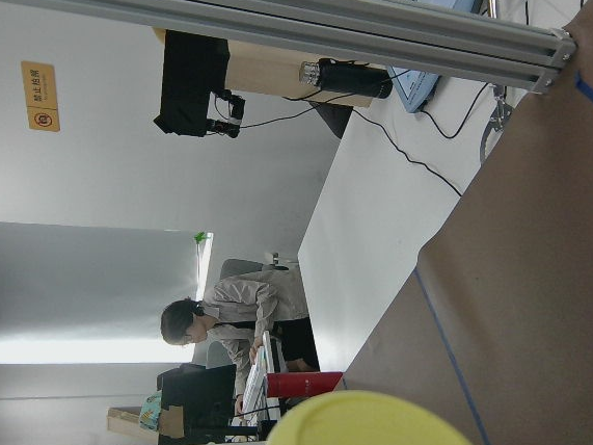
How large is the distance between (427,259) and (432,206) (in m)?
0.22

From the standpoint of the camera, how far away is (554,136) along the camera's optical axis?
0.56 meters

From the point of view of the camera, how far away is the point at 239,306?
246.8cm

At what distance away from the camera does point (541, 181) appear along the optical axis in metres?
0.57

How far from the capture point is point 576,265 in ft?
1.71

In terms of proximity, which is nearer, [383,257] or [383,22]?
[383,22]

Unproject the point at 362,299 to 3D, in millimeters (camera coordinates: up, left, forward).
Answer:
(-204, -175, 1268)

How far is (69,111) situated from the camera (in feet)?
8.50

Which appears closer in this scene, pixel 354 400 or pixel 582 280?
pixel 354 400

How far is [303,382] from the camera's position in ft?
4.32

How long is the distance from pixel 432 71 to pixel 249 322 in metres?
2.24

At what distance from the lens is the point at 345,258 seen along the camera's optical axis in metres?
1.40

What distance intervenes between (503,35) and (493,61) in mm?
28

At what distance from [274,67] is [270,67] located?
0.034ft

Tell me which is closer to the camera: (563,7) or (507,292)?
(507,292)

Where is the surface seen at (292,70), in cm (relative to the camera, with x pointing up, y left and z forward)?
(37.8, 1.0, 118.9)

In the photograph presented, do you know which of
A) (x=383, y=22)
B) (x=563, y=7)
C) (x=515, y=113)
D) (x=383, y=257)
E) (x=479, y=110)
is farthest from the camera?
(x=383, y=257)

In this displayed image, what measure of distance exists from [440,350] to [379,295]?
42.9 centimetres

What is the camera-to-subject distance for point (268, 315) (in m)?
2.39

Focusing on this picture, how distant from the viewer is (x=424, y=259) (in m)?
0.80

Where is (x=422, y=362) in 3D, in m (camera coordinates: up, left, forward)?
(-0.232, -0.208, 0.802)

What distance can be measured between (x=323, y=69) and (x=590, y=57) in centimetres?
68.9

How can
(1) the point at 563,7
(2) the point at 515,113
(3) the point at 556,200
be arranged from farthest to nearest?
(1) the point at 563,7, (2) the point at 515,113, (3) the point at 556,200
